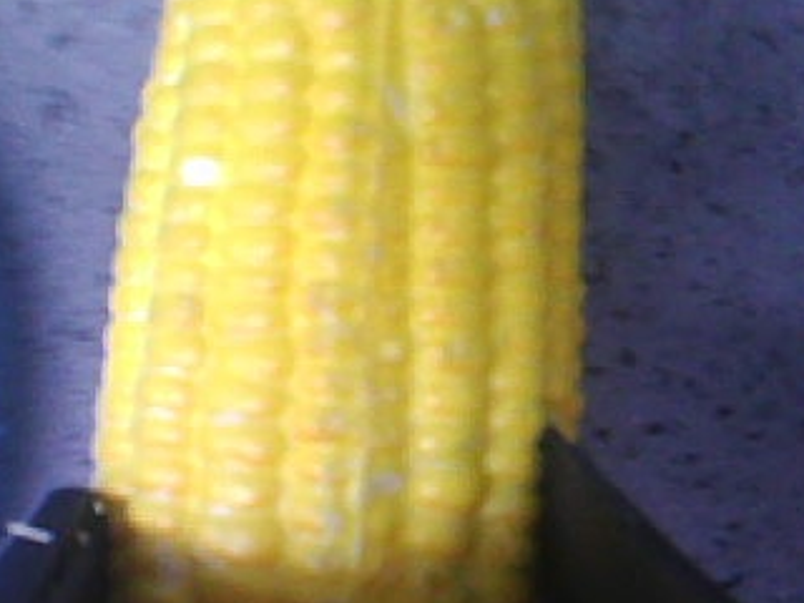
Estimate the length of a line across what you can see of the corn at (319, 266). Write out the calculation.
Real span ≈ 4.4 cm
Edge pixels: (119, 261), (581, 273)
Span in pixels = sqrt((581 - 119)^2 + (273 - 261)^2) = 462 px
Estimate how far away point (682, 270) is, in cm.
18.1
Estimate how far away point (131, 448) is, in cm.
10.7
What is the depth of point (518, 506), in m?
0.11
